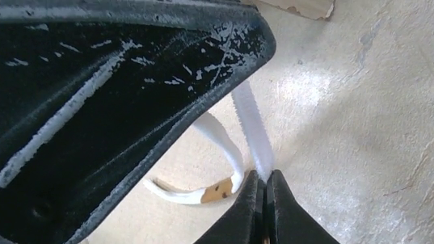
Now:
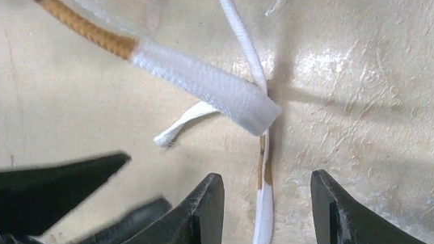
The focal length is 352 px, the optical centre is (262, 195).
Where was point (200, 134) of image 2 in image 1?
hidden
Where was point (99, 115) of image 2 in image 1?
hidden
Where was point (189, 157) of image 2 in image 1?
hidden
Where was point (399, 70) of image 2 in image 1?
out of view
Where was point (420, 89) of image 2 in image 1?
out of view
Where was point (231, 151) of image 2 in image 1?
hidden
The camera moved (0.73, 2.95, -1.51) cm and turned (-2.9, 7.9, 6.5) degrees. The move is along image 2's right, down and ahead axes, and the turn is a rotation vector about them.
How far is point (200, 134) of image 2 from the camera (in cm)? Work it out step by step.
Match in image 1: hidden, so can't triangulate
Depth ≈ 23.1 cm
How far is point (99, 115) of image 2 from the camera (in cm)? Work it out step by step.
Match in image 1: hidden, so can't triangulate
Depth ≈ 27.9 cm
